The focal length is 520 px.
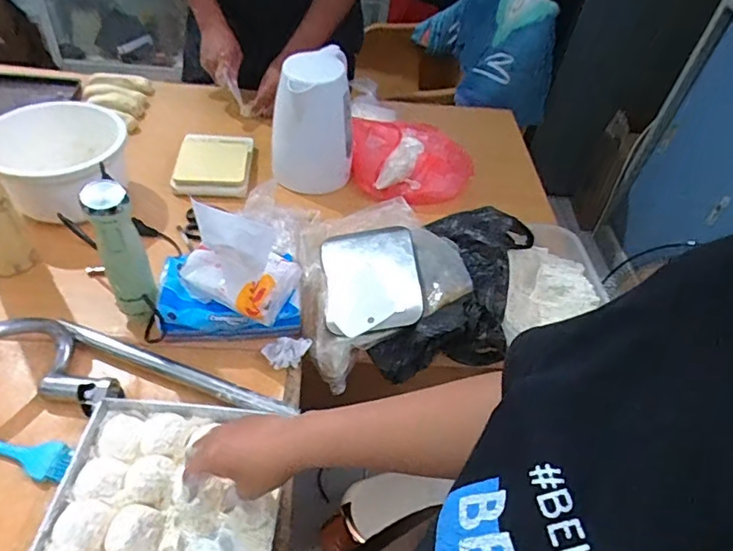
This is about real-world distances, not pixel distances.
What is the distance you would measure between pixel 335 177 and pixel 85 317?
0.468 metres

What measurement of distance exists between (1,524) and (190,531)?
0.196 meters

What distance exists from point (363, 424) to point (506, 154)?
1.010m

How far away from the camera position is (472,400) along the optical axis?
1.462 ft

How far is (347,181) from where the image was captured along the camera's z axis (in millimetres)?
949

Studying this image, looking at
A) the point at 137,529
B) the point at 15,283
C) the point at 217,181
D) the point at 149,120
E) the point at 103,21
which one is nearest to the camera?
the point at 137,529

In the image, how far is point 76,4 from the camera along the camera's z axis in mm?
2014

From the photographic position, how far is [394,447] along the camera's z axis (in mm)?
461

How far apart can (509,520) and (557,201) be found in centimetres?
235.7

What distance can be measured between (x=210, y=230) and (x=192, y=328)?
0.482 ft

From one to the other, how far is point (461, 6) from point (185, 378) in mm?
1565

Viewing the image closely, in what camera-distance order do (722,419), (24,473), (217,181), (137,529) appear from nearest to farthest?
(722,419) < (137,529) < (24,473) < (217,181)

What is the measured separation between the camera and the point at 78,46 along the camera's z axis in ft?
6.846

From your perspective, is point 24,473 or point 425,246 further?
point 425,246

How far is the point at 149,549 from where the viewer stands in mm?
524

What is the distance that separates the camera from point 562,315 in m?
0.769

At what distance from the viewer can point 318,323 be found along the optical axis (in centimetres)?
70.8

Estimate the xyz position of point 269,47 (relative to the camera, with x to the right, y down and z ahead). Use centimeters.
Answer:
(-21.3, -50.1, 114.1)

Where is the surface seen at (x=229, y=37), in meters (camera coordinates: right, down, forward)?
(-0.267, -0.463, 1.010)

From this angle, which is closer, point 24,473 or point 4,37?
point 24,473

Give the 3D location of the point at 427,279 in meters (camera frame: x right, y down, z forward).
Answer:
(0.088, 0.006, 0.739)

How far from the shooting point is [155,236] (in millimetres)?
827

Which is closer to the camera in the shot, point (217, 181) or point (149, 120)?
point (217, 181)
